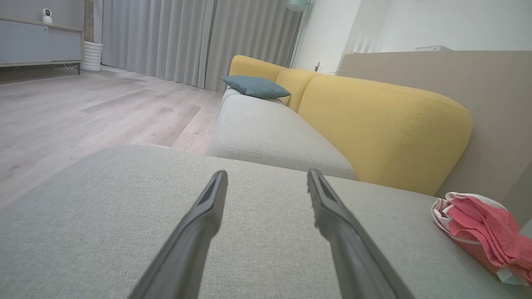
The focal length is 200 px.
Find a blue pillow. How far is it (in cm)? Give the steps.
Pixel: (254, 86)
Edge pixels: (222, 78), (290, 95)
Size in the image = √((290 - 222)² + (95 - 78)²) = 70 px
Physical size ≈ 65.6 cm
Depth = focal length · physical size / size in the image = 200 · 65.6 / 70 = 187.4 cm
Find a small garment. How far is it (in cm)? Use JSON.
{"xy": [482, 232], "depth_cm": 32.2}
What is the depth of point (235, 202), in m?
0.340
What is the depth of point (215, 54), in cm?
344.3
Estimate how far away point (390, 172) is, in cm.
73.0
